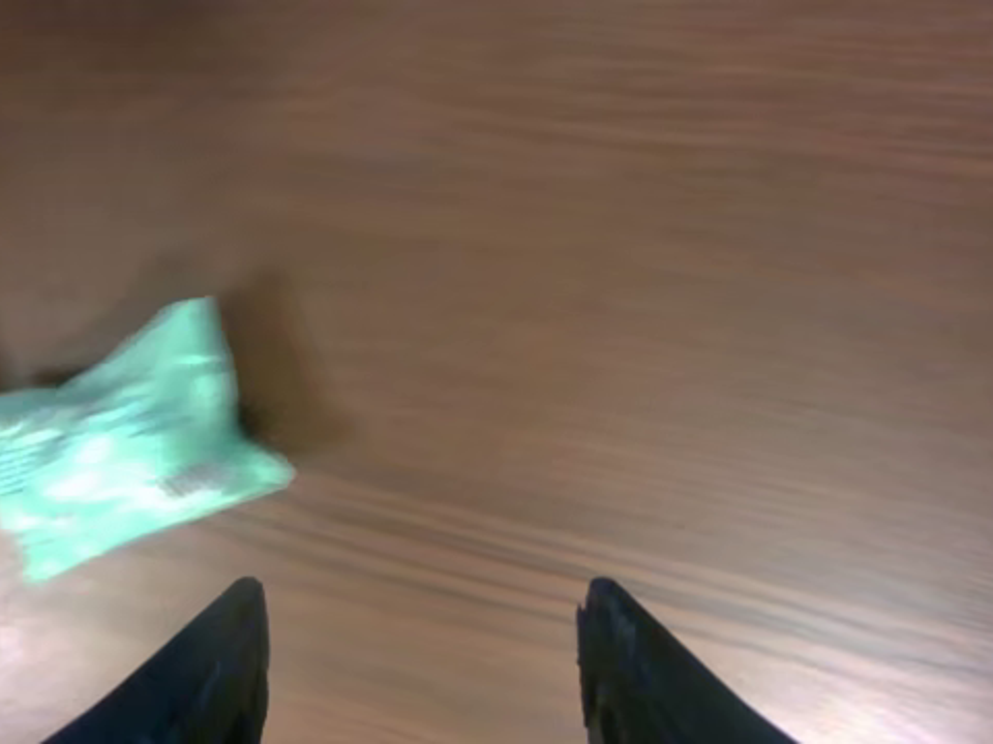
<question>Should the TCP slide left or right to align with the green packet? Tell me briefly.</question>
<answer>Left, that's it.</answer>
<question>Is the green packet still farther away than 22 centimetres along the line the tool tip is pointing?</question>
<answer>No</answer>
